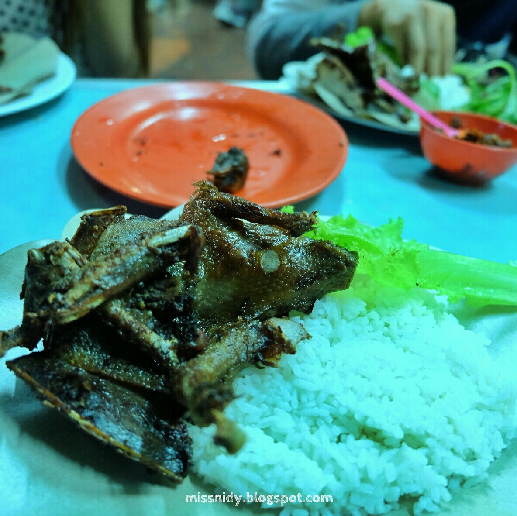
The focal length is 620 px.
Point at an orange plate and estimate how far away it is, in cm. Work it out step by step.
Position in the image: (204, 129)
Edge pixels: (71, 137), (346, 148)
Size in pixels = sqrt((346 - 71)^2 + (148 - 137)^2) = 275 px
True size ≈ 19.2 cm
Distance from the camera = focal length * true size / size in pixels = 620 * 19.2 / 275 = 43.3 cm
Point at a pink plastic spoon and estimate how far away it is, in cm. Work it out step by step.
Position in the image: (415, 107)
Edge pixels: (377, 80), (457, 135)
Size in pixels = sqrt((457 - 377)^2 + (135 - 80)^2) = 97 px
True size ≈ 7.6 cm
Distance from the camera = focal length * true size / size in pixels = 620 * 7.6 / 97 = 48.6 cm
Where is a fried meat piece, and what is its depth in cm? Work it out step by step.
Position in the image: (109, 414)
Edge pixels: (16, 359), (188, 462)
Size in pixels = sqrt((188 - 16)^2 + (462 - 359)^2) = 200 px
True size ≈ 7.5 cm
Distance from the camera = focal length * true size / size in pixels = 620 * 7.5 / 200 = 23.2 cm
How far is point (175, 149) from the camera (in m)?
0.426
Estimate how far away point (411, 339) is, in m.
0.277
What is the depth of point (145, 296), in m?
0.245
